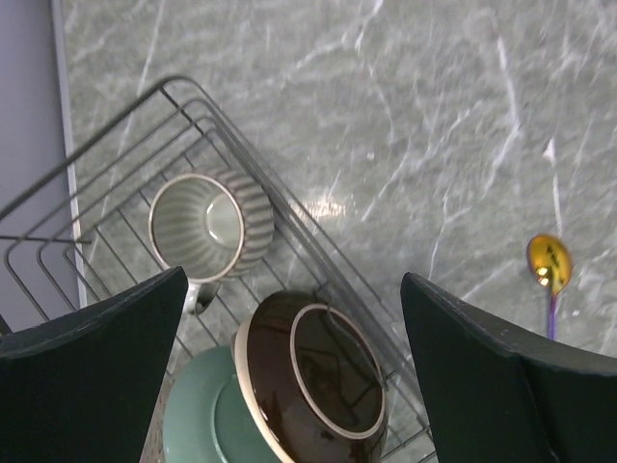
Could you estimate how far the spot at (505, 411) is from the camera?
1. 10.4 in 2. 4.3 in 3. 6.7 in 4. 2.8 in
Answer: 4
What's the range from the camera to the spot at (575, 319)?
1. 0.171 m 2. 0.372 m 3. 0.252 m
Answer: 2
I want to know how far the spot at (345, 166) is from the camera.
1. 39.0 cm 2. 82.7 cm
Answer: 1
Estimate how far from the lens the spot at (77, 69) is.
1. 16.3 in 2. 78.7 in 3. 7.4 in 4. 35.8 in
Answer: 1
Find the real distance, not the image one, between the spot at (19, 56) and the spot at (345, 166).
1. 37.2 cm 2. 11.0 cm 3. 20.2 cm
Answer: 1
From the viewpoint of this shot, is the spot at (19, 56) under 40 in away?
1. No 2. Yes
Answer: 2
